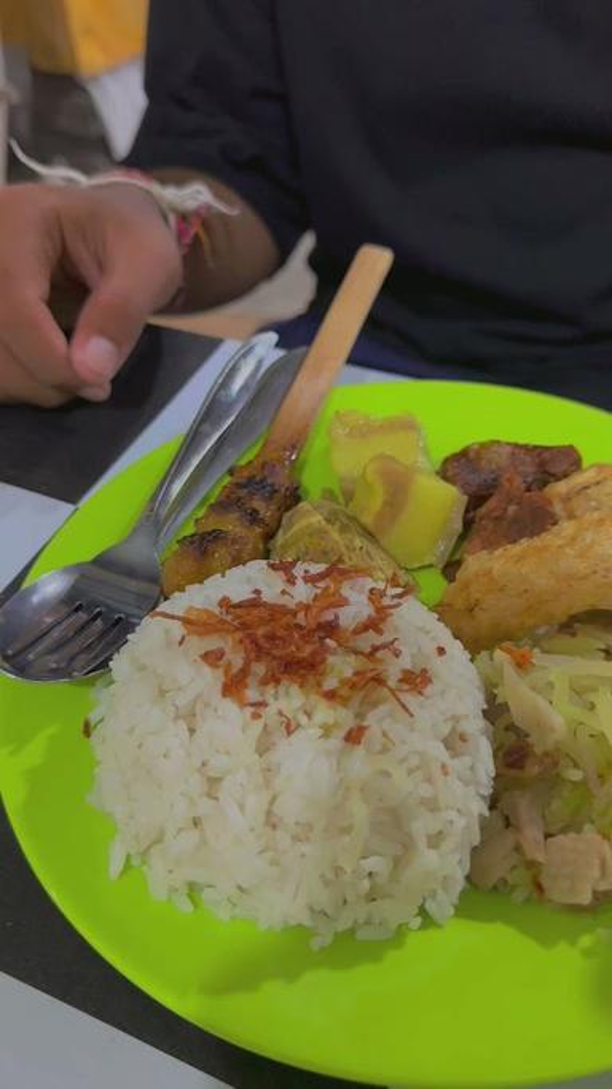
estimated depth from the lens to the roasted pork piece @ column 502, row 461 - 19.9 in
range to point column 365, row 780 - 15.6 in
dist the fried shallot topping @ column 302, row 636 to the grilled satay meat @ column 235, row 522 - 3.2 in
